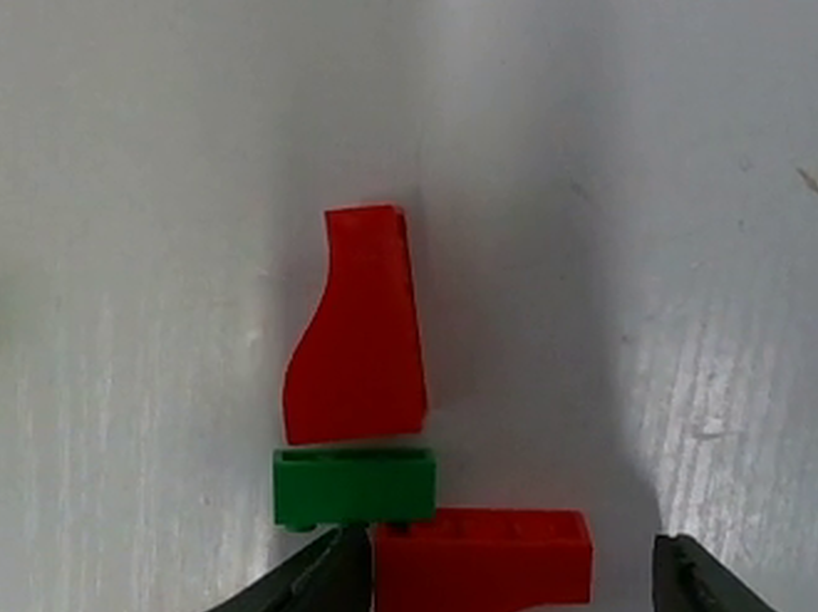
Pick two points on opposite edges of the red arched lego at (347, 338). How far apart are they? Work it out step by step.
Physical span ≈ 3.1 cm
Edge pixels: (336, 212), (357, 437)
Apparent span = sqrt((357 - 336)^2 + (437 - 212)^2) = 226 px
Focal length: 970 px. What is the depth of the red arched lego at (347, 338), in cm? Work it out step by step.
Depth = focal length * physical span / apparent span = 970 * 3.1 / 226 = 13.3 cm
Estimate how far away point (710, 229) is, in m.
0.148
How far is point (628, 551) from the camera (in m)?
0.159
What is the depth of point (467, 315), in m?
0.149
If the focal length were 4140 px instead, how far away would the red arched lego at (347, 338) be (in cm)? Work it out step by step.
Depth = focal length * physical span / apparent span = 4140 * 3.1 / 226 = 56.8 cm
